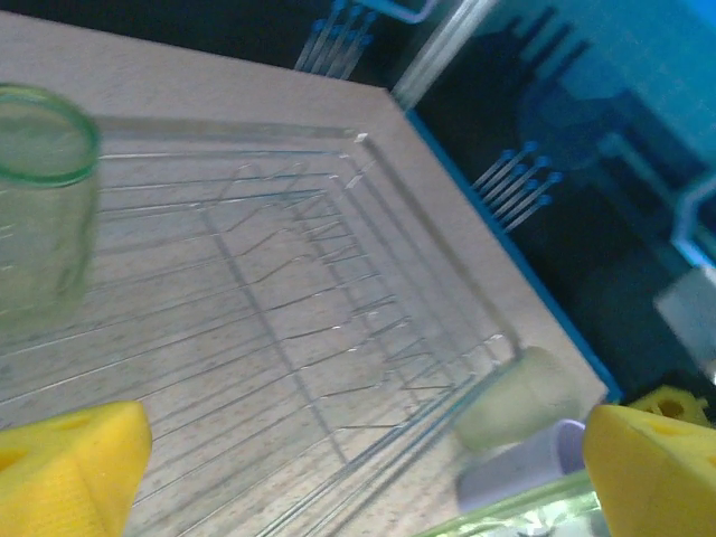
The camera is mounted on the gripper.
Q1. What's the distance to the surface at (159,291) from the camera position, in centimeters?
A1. It's 37.5 cm away.

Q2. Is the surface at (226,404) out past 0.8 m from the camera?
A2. no

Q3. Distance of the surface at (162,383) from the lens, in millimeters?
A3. 334 mm from the camera.

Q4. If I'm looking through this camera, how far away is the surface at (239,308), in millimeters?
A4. Roughly 410 mm.

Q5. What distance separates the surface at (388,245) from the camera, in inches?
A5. I'd say 23.5 in.

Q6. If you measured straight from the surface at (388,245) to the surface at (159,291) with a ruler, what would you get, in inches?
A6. Around 12.3 in, point to point.

